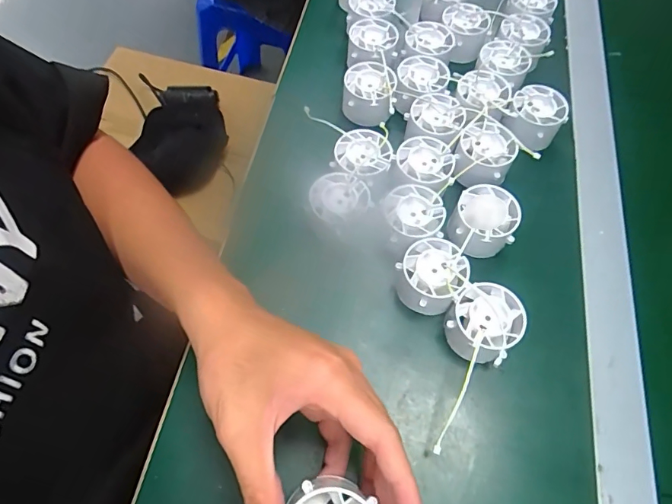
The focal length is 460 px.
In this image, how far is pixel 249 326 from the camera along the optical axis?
25.9 centimetres

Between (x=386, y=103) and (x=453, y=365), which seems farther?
(x=386, y=103)

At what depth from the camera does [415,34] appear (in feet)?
1.482

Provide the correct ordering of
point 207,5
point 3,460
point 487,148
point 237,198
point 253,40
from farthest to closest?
point 253,40 > point 207,5 > point 237,198 > point 487,148 > point 3,460

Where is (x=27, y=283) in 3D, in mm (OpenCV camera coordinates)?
(-160, 16, 237)

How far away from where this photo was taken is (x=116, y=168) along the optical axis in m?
0.350

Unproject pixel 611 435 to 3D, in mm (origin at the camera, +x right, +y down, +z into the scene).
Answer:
(194, 129, 323)

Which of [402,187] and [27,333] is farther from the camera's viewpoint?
[402,187]

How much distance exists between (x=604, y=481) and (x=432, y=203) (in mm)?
225

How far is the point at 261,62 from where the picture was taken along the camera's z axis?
1433 mm

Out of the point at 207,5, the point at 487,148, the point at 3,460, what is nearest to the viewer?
the point at 3,460

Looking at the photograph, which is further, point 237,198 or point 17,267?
point 237,198

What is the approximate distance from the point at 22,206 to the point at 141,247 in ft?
0.237

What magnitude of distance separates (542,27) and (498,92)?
0.104 meters

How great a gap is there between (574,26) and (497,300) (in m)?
0.584

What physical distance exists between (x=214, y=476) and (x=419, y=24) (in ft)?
1.437

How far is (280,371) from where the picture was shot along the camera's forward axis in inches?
9.27

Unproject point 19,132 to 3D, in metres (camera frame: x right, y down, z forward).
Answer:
(-0.174, -0.066, 0.251)

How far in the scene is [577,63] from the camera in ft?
2.375

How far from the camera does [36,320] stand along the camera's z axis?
243 mm

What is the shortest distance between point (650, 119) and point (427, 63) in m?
1.038

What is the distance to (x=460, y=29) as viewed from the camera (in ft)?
1.535

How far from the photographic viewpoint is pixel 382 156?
38.8cm
